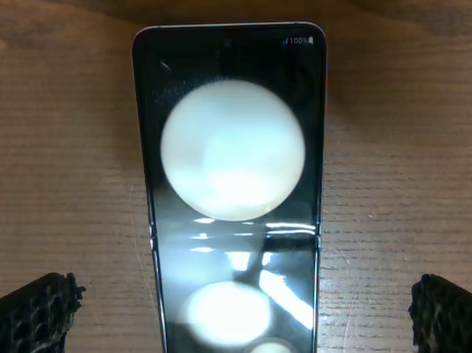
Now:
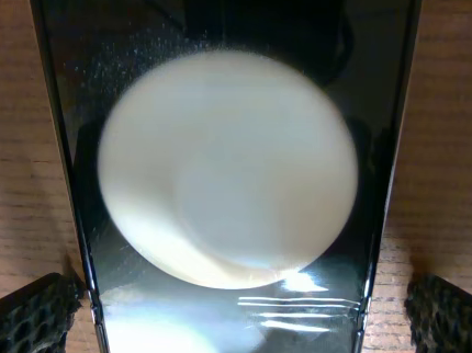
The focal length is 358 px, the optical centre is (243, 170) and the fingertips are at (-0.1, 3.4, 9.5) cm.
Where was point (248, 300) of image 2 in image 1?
[247, 228]
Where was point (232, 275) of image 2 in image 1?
[236, 212]
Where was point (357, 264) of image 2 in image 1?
[310, 203]
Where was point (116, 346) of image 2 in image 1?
[164, 267]
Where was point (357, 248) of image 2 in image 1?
[309, 193]
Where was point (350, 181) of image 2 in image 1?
[300, 151]
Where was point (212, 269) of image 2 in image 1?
[224, 208]
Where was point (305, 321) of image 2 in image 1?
[282, 242]
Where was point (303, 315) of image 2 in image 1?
[281, 238]
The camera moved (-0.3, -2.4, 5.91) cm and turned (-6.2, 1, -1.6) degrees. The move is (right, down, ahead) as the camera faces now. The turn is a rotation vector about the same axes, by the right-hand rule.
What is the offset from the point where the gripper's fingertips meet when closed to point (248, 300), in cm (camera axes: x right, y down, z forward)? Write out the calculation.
Same point in image 1: (247, 228)
Lens distortion: small
Without the rotation = (247, 228) rotated by (6.2, -1, 1.6) degrees = (240, 189)
Disparity in y = 189 - 300 = -111 px
Pixels from centre = 189 - 170 = 19 px
Depth = (focal length × move down - pixels from centre × move ahead) / disparity = (358 × (-2.4) - 19 × 5.91) / (-111) = (-859.2 - 112.29) / (-111) = -971.49 / (-111) = 8.8 cm
Right of the camera = (x - centre x) × depth / focal length = (248 - 243) × 8.8 / 358 = 0.1 cm
Down from the camera = (y - centre y) × depth / focal length = (300 - 170) × 8.8 / 358 = 3.2 cm
From the fingertips = (right, down, depth) - fingertips = (0.1, 3.2, 8.8) - (-0.1, 3.4, 9.5) = (0.2, -0.2, -0.7) cm
Between the fingers? yes
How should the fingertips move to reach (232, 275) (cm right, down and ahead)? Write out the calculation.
Same point in image 1: (236, 212)
Lens distortion: small
Without the rotation = (236, 212) rotated by (6.2, -1, 1.6) degrees = (229, 173)
Disparity in y = 173 - 275 = -102 px
Pixels from centre = 173 - 170 = 3 px
Depth = (focal length × move down - pixels from centre × move ahead) / disparity = (358 × (-2.4) - 3 × 5.91) / (-102) = (-859.2 - 17.73) / (-102) = -876.93 / (-102) = 8.6 cm
Right of the camera = (x - centre x) × depth / focal length = (232 - 243) × 8.6 / 358 = -0.3 cm
Down from the camera = (y - centre y) × depth / focal length = (275 - 170) × 8.6 / 358 = 2.5 cm
From the fingertips = (right, down, depth) - fingertips = (-0.3, 2.5, 8.6) - (-0.1, 3.4, 9.5) = (-0.2, -0.9, -0.9) cm
Between the fingers? maybe
